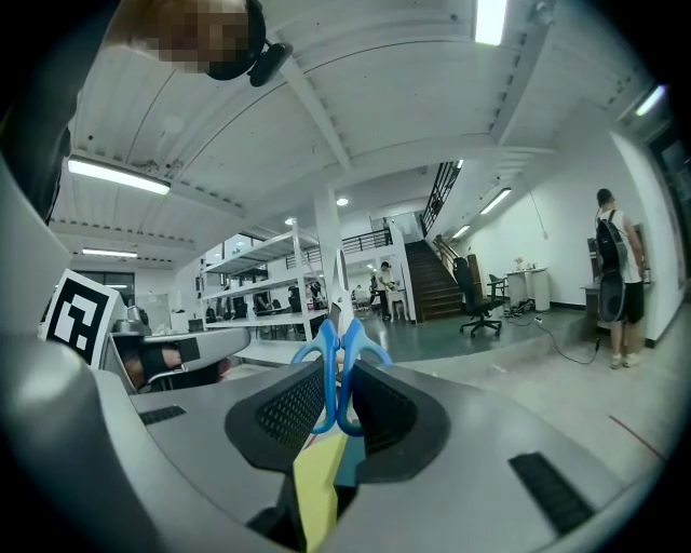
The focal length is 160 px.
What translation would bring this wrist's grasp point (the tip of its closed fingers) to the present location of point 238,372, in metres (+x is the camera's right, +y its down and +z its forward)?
(-1.582, 1.354, 1.921)

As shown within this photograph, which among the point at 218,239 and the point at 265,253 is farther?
the point at 218,239

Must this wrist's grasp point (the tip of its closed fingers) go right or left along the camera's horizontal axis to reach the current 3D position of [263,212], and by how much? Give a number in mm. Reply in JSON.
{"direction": "left", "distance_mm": 1171}

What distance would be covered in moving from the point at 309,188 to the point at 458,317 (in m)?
3.546

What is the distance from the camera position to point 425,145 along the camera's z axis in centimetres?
150.4

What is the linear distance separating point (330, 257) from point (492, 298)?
2.153 m

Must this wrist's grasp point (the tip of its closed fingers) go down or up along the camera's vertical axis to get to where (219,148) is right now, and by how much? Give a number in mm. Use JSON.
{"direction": "up", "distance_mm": 1397}

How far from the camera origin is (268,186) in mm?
2013

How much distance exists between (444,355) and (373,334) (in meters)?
1.556

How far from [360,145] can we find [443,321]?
127.95 inches

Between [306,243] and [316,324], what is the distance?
5.386ft

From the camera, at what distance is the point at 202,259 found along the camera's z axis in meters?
4.446

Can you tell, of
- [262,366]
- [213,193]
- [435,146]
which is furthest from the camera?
[262,366]

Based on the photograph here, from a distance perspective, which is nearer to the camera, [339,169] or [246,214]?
[339,169]

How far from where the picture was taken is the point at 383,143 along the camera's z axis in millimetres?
1550

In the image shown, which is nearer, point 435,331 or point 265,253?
point 265,253

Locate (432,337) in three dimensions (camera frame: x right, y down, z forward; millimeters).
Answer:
(1342, 875, 2196)

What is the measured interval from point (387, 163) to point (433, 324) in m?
2.804

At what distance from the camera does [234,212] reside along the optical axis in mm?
2152

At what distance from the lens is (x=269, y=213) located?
2220mm

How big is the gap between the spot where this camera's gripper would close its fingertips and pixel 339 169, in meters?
2.253

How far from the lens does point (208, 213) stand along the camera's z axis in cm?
216.6

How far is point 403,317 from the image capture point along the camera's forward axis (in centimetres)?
384.0

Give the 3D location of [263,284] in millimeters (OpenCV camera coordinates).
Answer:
(-819, 55, 1596)

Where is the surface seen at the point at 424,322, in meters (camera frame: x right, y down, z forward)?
(1.686, 0.889, 3.099)

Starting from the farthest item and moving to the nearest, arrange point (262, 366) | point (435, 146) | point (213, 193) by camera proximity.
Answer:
point (262, 366)
point (213, 193)
point (435, 146)

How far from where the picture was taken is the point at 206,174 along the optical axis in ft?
4.655
